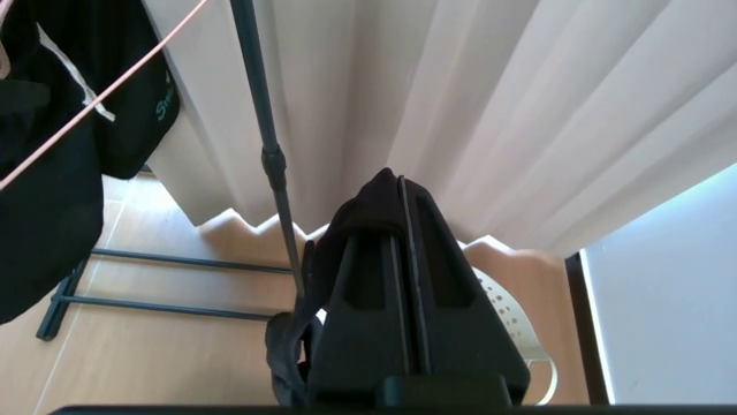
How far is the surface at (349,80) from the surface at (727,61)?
0.693 m

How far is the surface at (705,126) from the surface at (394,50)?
0.730 m

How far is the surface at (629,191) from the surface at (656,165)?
0.113 m

